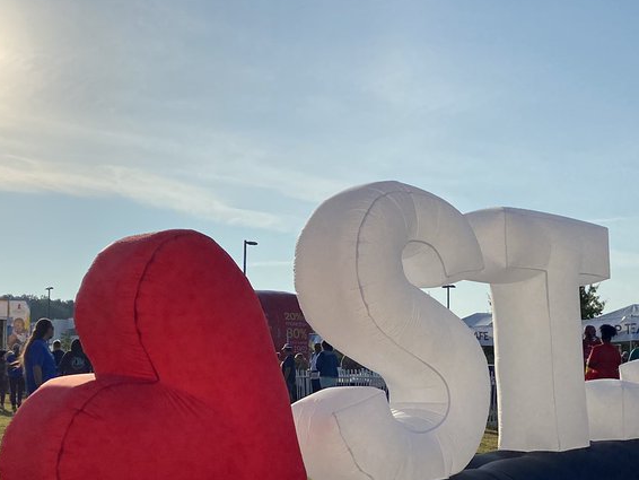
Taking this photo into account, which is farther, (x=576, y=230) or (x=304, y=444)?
(x=576, y=230)

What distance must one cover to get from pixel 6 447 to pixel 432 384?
2029mm

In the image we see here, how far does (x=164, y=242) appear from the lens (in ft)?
9.71

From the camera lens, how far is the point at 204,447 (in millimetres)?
2806

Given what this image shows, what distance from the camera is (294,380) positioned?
16.0m

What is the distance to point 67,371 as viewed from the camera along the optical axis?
507 inches

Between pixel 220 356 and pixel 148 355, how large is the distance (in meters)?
0.26

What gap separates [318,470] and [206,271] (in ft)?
3.45

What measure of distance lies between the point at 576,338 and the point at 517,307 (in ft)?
1.25

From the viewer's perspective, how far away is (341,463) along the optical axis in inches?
132

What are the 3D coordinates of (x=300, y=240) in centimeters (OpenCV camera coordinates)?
(-8, 1, 372)

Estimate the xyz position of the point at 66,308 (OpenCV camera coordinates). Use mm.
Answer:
(-23320, 6472, 75915)

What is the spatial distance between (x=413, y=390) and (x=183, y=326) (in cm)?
155

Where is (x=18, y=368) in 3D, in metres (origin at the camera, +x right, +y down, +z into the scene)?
(-5.51, 2.38, 15.01)

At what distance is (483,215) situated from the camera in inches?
176

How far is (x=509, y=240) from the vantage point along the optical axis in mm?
4388

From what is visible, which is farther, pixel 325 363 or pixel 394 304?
pixel 325 363

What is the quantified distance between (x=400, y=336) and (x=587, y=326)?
877cm

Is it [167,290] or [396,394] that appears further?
[396,394]

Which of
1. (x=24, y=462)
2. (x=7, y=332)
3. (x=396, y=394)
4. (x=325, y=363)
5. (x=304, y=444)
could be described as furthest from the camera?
(x=7, y=332)

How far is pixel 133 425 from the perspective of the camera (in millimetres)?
2676

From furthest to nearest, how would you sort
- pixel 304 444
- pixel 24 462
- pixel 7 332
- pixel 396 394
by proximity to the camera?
pixel 7 332 > pixel 396 394 > pixel 304 444 > pixel 24 462

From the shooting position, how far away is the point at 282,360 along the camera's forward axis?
14.9m
